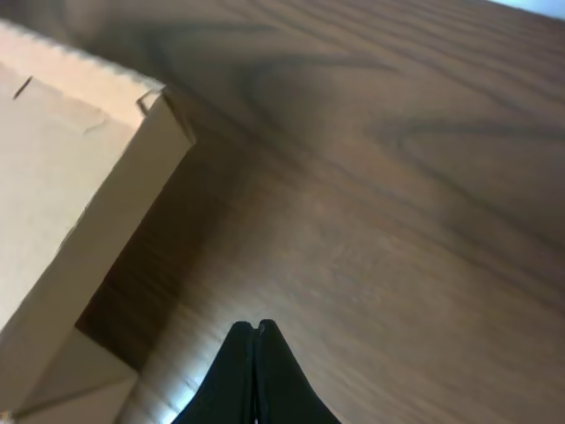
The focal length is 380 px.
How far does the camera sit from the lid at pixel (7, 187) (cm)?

17

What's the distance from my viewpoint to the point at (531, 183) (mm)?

221

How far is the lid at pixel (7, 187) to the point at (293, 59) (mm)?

192

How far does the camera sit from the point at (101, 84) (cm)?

16

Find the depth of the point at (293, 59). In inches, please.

10

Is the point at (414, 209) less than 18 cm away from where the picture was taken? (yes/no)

no

